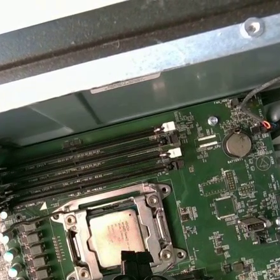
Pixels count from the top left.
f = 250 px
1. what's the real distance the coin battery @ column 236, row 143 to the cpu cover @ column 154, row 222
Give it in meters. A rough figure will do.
0.09
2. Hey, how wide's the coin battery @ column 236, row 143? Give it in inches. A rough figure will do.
1
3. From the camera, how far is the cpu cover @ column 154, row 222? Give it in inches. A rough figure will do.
8
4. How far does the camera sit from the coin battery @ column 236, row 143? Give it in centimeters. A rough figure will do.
20
